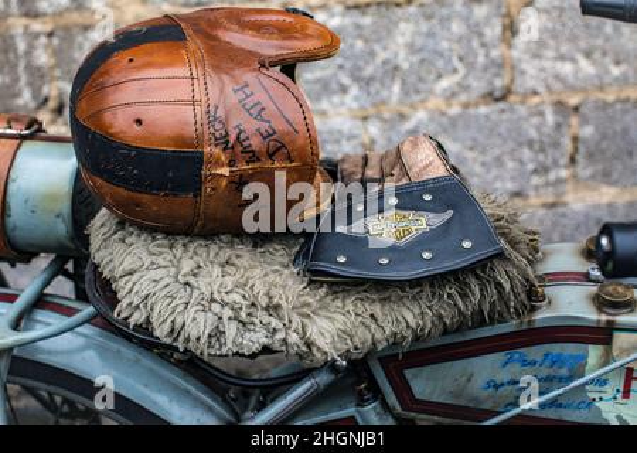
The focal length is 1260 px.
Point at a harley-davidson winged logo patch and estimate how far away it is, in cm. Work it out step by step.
Position in the image: (398, 225)
Opposite edges: (344, 231), (450, 217)
Apparent span = √((450 − 344)² + (231 − 217)²) = 107 px
Real span ≈ 10.4 cm
Distance from the camera = focal length × real span ÷ apparent span = 1260 × 10.4 ÷ 107 = 122.5 cm
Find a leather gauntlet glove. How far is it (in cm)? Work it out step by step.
Position in the image: (399, 220)
Opposite edges: (300, 248), (476, 201)
Apparent span = √((476 − 300)² + (248 − 201)²) = 182 px
Real span ≈ 17.6 cm
Distance from the camera = focal length × real span ÷ apparent span = 1260 × 17.6 ÷ 182 = 121.8 cm
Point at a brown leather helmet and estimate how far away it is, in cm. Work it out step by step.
Position in the image: (196, 113)
Opposite edges: (82, 173), (337, 43)
Apparent span = √((337 − 82)² + (173 − 43)²) = 286 px
Real span ≈ 27.0 cm
Distance from the camera = focal length × real span ÷ apparent span = 1260 × 27.0 ÷ 286 = 119.0 cm
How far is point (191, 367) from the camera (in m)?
1.390
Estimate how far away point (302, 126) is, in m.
1.204
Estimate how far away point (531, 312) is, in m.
1.251
